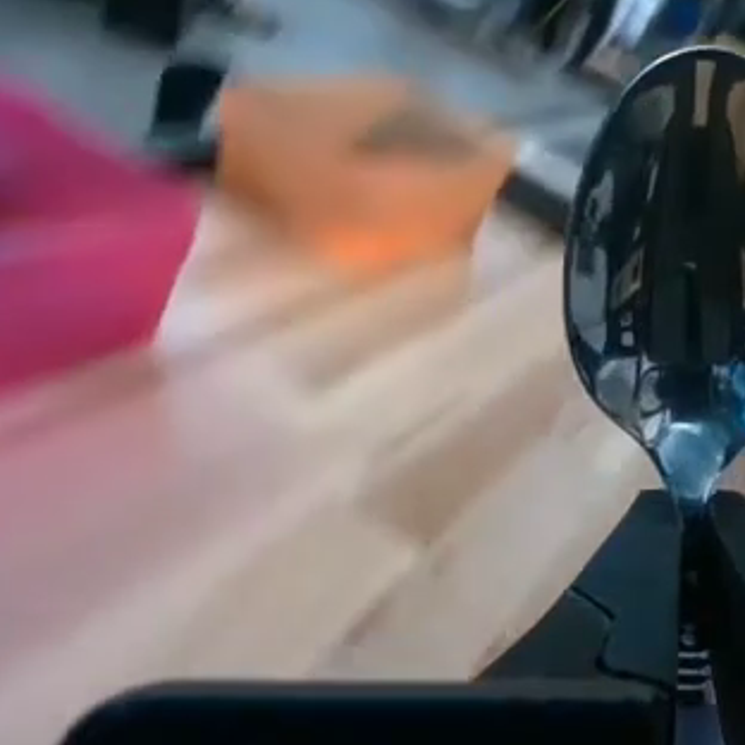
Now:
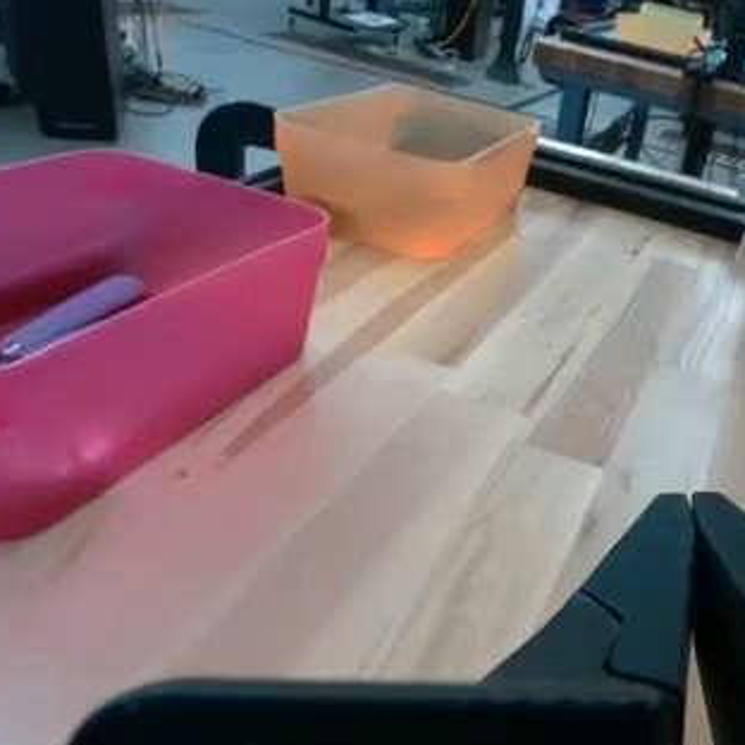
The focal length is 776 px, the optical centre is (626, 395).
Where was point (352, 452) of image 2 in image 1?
[149, 470]
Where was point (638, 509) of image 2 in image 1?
[441, 605]
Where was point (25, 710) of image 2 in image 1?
out of view
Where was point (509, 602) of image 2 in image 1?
hidden
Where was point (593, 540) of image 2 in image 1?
[370, 633]
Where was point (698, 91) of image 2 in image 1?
hidden
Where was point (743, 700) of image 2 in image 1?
on the gripper
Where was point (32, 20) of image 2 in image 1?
out of view
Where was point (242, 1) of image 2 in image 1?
out of view
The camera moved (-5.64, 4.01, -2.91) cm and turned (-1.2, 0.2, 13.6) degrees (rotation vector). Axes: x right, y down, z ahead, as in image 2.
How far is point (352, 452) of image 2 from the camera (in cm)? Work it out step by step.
In image 1: (149, 470)
Lens distortion: small
Without the rotation = (149, 470) rotated by (1.2, -0.2, -13.6) degrees = (176, 564)
Disparity in x = 176 - 352 = -176 px
Pixels from centre = 176 - 626 = -450 px
Depth = (focal length * move right - pixels from centre * move ahead) / disparity = (776 * (-5.64) - (-450) * (-2.91)) / (-176) = (-4376.64 - 1309.5) / (-176) = -5686.14 / (-176) = 32.3 cm
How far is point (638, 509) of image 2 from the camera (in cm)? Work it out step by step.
In image 1: (441, 605)
Lens distortion: small
Without the rotation = (441, 605) rotated by (1.2, -0.2, -13.6) degrees = (492, 626)
Disparity in x = 492 - 638 = -146 px
Pixels from centre = 492 - 626 = -134 px
Depth = (focal length * move right - pixels from centre * move ahead) / disparity = (776 * (-5.64) - (-134) * (-2.91)) / (-146) = (-4376.64 - 389.94) / (-146) = -4766.58 / (-146) = 32.6 cm
